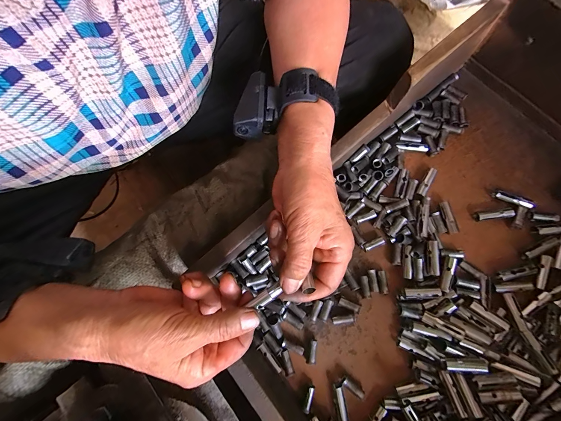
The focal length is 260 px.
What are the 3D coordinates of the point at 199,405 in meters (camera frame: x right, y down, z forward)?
(-0.078, 0.187, 0.252)

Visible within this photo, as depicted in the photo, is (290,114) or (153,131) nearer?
(290,114)

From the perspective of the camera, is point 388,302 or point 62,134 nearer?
point 62,134

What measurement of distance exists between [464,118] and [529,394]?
297 mm

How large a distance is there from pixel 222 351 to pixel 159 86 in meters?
0.257

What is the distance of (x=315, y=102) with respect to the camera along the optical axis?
232 millimetres

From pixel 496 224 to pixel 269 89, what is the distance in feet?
0.975

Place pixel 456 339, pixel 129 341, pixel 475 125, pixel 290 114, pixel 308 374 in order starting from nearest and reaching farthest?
pixel 129 341, pixel 290 114, pixel 456 339, pixel 308 374, pixel 475 125

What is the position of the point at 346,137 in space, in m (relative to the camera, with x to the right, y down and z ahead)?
(0.072, -0.080, 0.285)

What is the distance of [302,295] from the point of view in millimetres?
218

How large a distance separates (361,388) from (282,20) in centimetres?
38.5

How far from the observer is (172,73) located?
25.8 cm

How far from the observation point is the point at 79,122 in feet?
0.829

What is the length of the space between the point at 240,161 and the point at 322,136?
0.512ft

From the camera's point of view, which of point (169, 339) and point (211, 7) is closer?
point (169, 339)

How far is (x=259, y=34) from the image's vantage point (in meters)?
0.356

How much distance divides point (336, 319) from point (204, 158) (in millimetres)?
526

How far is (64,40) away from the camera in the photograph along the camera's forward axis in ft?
0.644

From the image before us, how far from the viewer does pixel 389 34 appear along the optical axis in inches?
11.70

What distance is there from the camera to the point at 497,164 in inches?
12.60

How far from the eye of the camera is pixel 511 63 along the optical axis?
0.303m

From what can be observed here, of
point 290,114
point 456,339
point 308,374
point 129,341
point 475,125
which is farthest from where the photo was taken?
point 475,125

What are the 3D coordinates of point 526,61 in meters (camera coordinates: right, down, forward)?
(0.273, -0.165, 0.291)
